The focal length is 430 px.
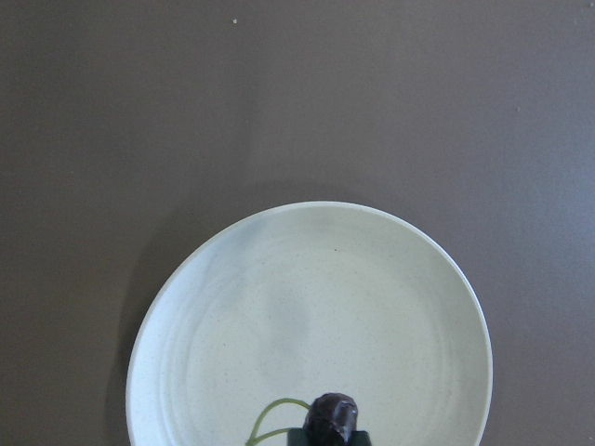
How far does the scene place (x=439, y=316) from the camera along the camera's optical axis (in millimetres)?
262

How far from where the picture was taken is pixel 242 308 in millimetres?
246

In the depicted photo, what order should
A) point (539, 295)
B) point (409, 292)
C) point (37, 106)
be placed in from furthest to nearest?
point (539, 295), point (409, 292), point (37, 106)

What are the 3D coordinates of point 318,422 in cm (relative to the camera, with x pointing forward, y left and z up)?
(13.0, -0.6, -5.9)

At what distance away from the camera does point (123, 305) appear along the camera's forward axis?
0.236 meters

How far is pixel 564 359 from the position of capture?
287 mm

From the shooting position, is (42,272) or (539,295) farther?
(539,295)

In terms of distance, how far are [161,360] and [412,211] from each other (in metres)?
0.168

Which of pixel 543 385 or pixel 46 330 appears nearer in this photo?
pixel 46 330

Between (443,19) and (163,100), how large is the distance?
178 mm

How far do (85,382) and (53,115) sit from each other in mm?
143

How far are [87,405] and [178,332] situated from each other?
6.2 centimetres

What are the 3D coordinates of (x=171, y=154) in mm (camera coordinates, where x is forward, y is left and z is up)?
(239, 70, 39)

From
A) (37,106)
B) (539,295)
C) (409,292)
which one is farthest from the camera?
(539,295)

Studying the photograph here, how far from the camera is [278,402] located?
0.817ft

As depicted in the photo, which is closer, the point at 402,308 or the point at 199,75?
the point at 199,75

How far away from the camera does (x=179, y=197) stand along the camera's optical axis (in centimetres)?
24.0

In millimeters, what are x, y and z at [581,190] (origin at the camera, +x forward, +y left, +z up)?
(288, -190, 24)

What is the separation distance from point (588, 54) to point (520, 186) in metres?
0.103

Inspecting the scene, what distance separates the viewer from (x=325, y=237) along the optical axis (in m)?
0.251

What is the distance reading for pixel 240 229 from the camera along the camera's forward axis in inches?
9.18

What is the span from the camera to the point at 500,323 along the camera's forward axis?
0.278 metres

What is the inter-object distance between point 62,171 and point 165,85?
0.072m
